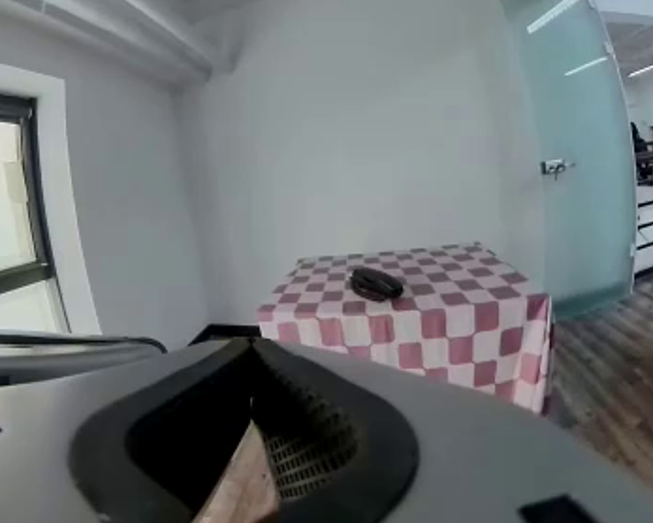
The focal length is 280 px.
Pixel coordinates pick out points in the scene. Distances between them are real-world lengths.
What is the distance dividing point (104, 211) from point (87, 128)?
17.21 inches

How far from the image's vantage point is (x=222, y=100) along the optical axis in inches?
66.38

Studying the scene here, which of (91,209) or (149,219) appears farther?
(149,219)

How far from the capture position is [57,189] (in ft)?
2.946

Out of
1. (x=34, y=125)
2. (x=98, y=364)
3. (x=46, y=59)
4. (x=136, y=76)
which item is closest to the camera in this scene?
(x=98, y=364)

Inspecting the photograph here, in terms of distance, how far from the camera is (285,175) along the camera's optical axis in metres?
1.816

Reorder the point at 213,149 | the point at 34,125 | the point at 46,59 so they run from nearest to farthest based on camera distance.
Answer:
the point at 46,59, the point at 34,125, the point at 213,149

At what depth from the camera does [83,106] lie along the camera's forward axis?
0.900m

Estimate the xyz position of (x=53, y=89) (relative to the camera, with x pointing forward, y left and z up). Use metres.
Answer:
(0.758, 1.252, 0.763)

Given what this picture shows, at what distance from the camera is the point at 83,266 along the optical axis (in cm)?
99.4

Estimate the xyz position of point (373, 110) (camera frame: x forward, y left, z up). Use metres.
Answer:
(1.650, -0.334, 0.930)

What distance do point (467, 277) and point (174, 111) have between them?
2.098 metres

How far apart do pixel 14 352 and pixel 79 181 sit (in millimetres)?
1394

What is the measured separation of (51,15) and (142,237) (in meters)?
1.238

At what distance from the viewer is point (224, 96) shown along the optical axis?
5.508ft

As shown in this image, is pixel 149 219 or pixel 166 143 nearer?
pixel 149 219

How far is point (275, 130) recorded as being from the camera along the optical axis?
5.670ft

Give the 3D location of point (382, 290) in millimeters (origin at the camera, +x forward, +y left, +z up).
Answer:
(862, -164, -86)

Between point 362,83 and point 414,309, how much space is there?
1.482 m

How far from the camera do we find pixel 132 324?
131.8 cm

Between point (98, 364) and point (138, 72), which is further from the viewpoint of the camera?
point (138, 72)

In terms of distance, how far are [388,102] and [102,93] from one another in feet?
5.627

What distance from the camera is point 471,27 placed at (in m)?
1.431
